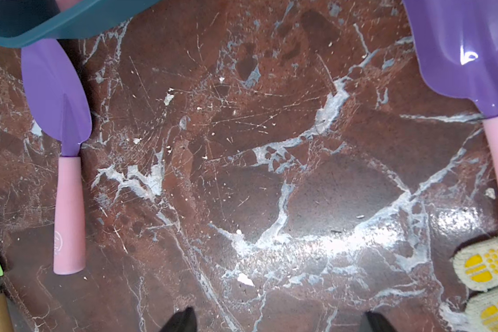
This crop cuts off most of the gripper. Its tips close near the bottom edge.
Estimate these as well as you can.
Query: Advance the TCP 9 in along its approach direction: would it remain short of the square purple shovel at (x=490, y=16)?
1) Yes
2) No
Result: 2
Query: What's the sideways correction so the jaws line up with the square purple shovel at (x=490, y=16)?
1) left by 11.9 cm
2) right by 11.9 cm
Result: 2
